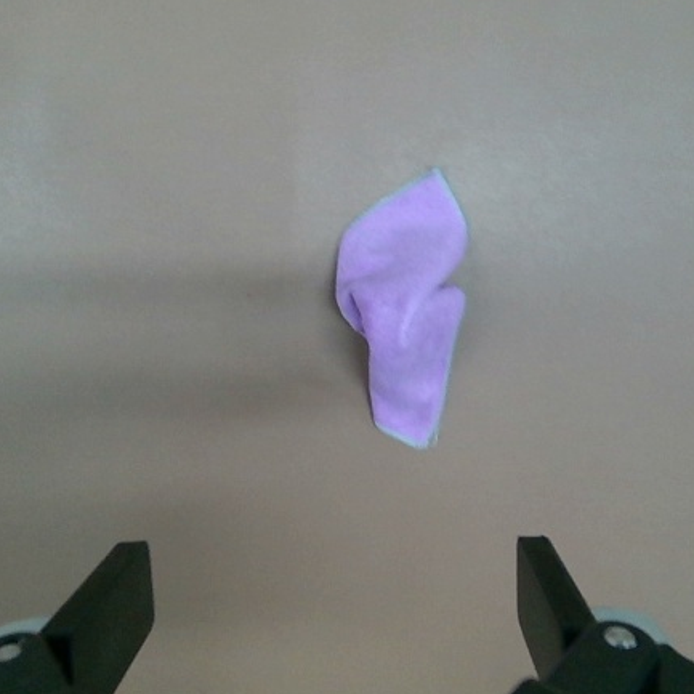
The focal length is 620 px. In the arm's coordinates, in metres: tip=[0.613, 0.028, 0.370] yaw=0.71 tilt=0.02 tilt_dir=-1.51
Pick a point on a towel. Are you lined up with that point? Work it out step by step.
Towel: at (407, 308)
Going straight down, the gripper lands at: (366, 347)
Offset right in the image ≈ 0.030 m
Offset up in the image ≈ 0.029 m
Image right, in the arm's axes = (cos(yaw), sin(yaw)) = (cos(0.71), sin(0.71)) = (0.758, 0.652)
Image up, in the arm's axes = (-sin(yaw), cos(yaw)) = (-0.652, 0.758)
Move = offset right · image right + offset up · image up = 0.030 · (0.758, 0.652) + 0.029 · (-0.652, 0.758) = (0.004, 0.042) m
Target = tip + move = (0.613, 0.028) + (0.004, 0.042) = (0.617, 0.070) m
Length of the move = √(0.004² + 0.042²) = 0.042 m
Lined up (within 0.02 m)? 0.042 ≥ 0.02, so no
